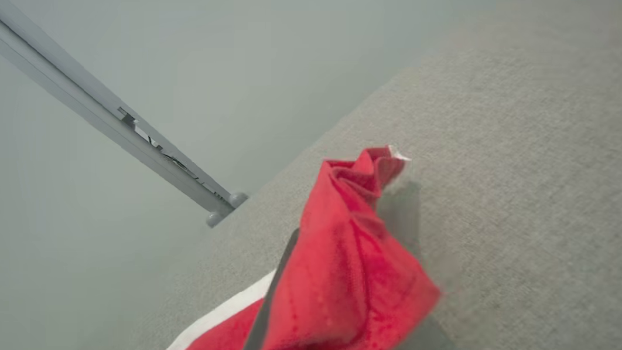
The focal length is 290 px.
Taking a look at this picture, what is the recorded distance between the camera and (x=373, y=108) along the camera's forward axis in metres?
0.29

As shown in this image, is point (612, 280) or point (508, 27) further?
point (508, 27)

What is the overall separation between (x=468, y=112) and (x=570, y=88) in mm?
56

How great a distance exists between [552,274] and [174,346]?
234 millimetres

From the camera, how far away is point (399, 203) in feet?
0.60

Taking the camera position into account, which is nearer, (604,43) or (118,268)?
(604,43)

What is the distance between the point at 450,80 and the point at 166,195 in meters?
0.56

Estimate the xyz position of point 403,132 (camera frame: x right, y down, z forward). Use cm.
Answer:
(7.3, -3.3, 23.2)

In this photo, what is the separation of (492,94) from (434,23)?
49.1 cm

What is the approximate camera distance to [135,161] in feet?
1.82

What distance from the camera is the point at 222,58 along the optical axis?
20.84 inches

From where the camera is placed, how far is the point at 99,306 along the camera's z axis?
2.137ft

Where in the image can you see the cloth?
[344, 278]

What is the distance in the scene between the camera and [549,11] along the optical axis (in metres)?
0.24

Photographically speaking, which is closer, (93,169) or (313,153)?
(313,153)

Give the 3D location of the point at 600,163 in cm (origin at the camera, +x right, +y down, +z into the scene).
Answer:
(13.6, -0.6, 13.3)

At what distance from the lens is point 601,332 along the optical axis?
9.1 cm

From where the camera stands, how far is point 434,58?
291 mm
